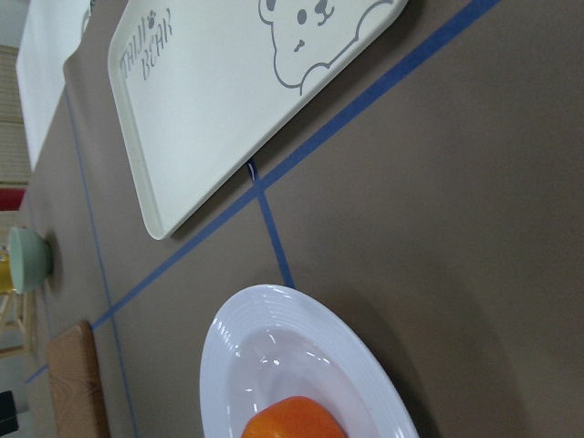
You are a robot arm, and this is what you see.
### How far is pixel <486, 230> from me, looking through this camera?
21.0 cm.

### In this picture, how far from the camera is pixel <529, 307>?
19.7 cm.

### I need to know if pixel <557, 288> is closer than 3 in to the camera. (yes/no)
No.

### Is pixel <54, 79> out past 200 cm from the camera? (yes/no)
No.

